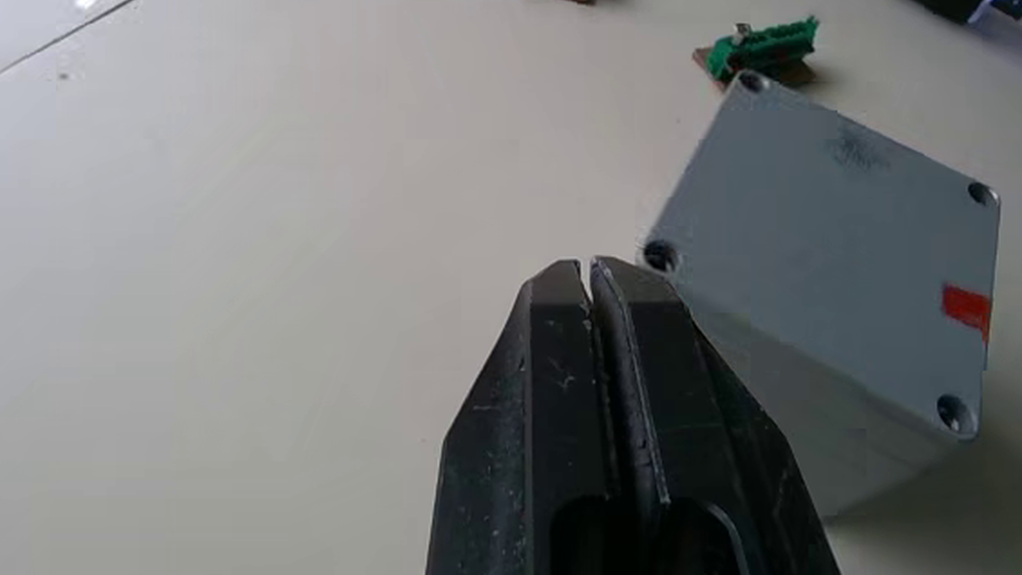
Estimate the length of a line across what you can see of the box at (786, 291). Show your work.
Real size ≈ 6.9 cm
Endpoints: (654, 227), (981, 387)
Apparent size = sqrt((981 - 654)^2 + (387 - 227)^2) = 364 px
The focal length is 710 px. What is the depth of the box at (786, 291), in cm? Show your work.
Depth = focal length * real size / apparent size = 710 * 6.9 / 364 = 13.5 cm
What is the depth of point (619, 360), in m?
0.073
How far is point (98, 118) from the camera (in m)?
0.214
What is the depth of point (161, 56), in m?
0.233
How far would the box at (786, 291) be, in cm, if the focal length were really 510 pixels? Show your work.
Depth = focal length * real size / apparent size = 510 * 6.9 / 364 = 9.7 cm
